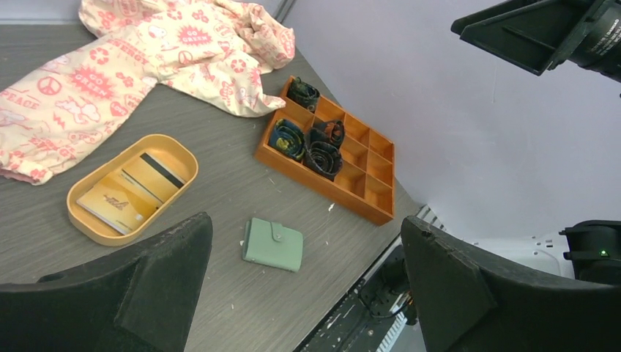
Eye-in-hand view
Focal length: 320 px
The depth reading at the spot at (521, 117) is 0.689 m.
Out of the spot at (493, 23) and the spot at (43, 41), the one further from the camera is the spot at (43, 41).
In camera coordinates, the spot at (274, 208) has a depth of 0.622 m.
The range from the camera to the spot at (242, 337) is 0.476 m.
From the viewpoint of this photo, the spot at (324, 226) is 0.670 m away.
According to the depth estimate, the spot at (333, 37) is 0.887 m from the camera.
